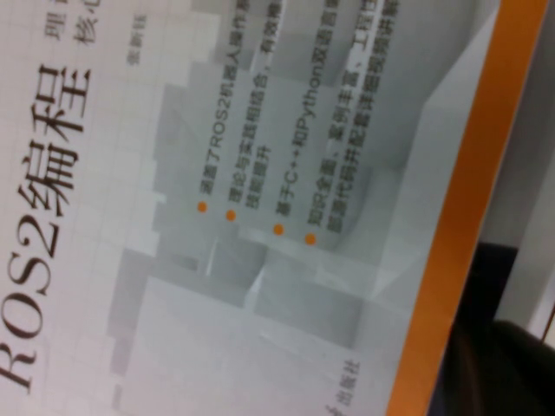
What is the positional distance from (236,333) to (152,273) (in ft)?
0.09

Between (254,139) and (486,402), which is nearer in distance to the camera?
(486,402)

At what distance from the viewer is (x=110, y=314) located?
0.458 ft

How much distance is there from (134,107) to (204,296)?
51 mm

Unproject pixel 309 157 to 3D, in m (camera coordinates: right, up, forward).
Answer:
(0.008, 0.014, 0.119)

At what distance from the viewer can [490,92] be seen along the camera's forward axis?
0.348ft

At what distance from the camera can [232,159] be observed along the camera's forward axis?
124 mm

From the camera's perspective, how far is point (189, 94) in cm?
12.7

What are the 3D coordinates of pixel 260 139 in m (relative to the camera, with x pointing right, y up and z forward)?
(-0.004, 0.018, 0.122)

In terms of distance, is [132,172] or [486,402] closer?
[486,402]

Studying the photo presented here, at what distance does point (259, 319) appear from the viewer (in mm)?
124

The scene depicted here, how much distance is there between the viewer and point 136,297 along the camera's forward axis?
0.447 ft

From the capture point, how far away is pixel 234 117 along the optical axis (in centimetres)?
12.3

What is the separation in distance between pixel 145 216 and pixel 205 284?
2.4cm

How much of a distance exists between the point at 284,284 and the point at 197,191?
0.103ft

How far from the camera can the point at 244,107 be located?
0.12m

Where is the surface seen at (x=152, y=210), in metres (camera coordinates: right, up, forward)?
(-0.031, 0.002, 0.133)

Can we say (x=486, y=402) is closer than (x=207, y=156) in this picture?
Yes

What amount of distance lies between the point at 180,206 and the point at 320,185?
0.04 m

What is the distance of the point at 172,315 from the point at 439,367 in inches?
2.53

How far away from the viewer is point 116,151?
13.6 cm
